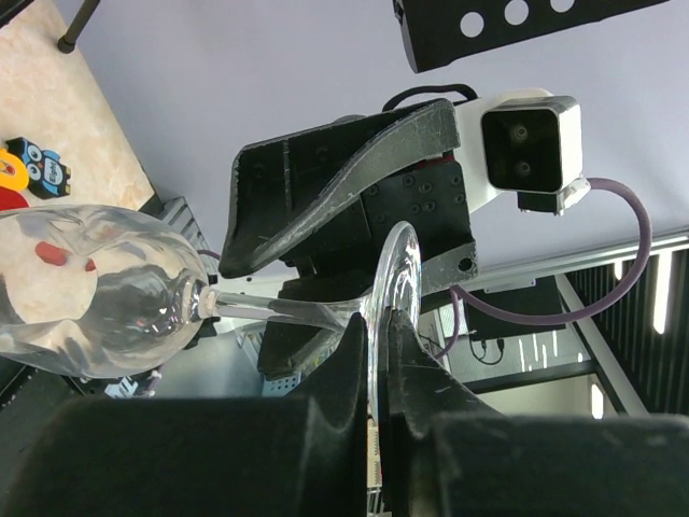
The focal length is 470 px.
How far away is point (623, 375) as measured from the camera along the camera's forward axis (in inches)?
163.56

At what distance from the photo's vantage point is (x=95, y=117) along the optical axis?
0.684 m

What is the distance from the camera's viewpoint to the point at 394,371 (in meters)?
0.093

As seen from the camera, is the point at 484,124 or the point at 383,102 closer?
the point at 484,124

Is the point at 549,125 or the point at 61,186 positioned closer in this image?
the point at 549,125

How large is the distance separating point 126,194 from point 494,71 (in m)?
0.593

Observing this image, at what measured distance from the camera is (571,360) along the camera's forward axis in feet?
16.038

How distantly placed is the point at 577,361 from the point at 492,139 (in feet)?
17.594

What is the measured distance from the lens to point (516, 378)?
4744mm

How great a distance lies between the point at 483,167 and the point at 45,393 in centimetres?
50.5

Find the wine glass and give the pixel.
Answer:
(58, 291)

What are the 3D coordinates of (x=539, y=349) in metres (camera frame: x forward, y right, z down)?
(4.826, 2.101, 0.977)

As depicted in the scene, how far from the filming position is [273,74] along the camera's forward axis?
2.429 feet

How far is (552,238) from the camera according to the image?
850mm

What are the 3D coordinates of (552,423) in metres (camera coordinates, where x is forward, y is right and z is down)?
(0.033, 0.015, 0.012)

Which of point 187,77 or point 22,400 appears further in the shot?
point 187,77

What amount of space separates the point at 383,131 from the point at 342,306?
0.075m

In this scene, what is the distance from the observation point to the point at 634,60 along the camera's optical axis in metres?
0.678
